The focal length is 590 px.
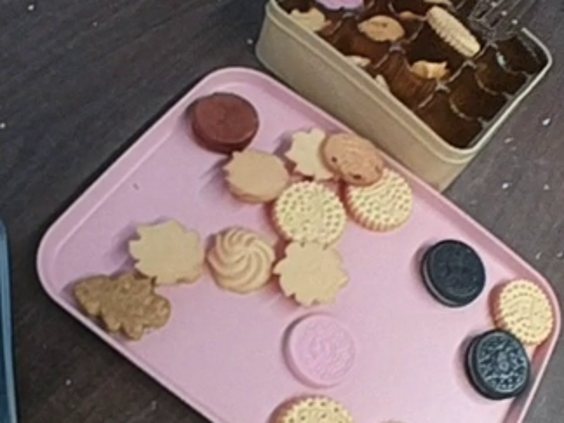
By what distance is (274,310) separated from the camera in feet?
1.135

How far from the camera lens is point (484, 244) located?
1.326 feet

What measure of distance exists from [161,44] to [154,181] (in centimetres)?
12.9

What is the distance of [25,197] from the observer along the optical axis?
13.72 inches

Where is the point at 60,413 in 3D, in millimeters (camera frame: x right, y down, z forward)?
(-121, 109, 291)

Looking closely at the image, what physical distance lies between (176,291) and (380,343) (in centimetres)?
12.8

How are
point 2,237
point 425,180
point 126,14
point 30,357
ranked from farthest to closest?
1. point 126,14
2. point 425,180
3. point 2,237
4. point 30,357

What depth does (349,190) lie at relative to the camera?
390 mm

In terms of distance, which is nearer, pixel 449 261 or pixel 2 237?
pixel 2 237

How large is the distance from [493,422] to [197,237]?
222 millimetres

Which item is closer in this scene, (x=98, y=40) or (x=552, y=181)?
(x=98, y=40)

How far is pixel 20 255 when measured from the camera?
1.081ft

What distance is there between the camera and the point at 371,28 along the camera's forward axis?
0.443 m

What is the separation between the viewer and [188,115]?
40.0 cm

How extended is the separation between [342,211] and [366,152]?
48mm

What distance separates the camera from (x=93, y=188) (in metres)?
0.348

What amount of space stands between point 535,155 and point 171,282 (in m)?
0.330

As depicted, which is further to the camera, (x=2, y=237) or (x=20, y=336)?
(x=2, y=237)

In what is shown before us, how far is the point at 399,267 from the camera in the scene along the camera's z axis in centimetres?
38.2

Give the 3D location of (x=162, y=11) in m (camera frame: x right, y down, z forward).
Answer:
(-0.092, -0.165, 0.454)

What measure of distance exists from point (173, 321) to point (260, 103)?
0.574ft

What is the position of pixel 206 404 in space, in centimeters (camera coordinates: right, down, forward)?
(-4.1, 10.6, 30.9)

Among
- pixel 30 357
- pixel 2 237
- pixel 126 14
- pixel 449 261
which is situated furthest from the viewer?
pixel 126 14
